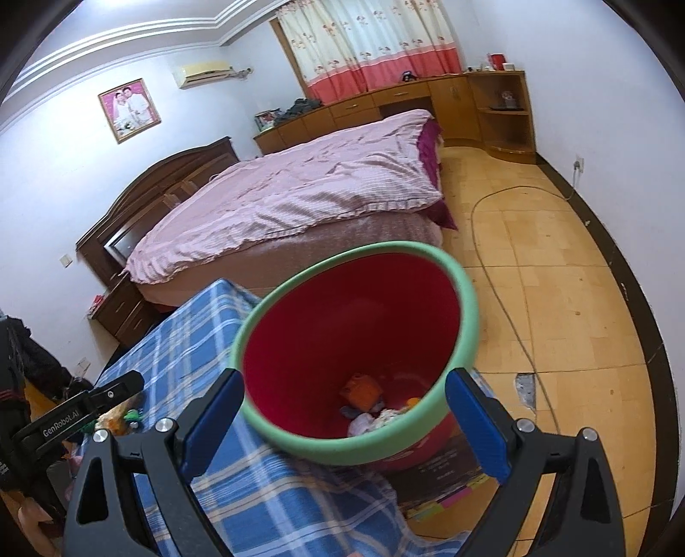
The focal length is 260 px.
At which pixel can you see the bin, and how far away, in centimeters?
(355,326), 36.5 centimeters

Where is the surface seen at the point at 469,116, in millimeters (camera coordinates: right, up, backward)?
(1213, 1744, -1864)

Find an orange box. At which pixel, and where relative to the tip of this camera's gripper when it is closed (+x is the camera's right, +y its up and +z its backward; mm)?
[362,390], offset (29, -111, -273)

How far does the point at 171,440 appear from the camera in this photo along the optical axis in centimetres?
6.1

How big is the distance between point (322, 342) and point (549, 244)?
1194 mm

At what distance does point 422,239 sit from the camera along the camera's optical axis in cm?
66.7

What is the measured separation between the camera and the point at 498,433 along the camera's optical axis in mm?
64

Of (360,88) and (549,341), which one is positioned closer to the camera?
(549,341)

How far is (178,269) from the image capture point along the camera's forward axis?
1.088 meters

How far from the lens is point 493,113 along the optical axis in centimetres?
155.3

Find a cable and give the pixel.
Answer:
(504, 309)

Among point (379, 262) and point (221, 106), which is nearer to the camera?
point (379, 262)

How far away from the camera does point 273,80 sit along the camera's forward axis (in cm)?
254.7

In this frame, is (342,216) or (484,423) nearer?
(484,423)

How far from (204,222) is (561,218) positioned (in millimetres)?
2005

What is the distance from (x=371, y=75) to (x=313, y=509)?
3.400 meters

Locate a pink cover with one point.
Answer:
(291, 193)

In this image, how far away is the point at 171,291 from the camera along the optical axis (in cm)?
127.4

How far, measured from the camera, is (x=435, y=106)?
2.017 m

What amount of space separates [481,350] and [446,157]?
6.656 ft

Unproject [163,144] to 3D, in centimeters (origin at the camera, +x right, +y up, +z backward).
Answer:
(-178.3, 151.7, -181.3)
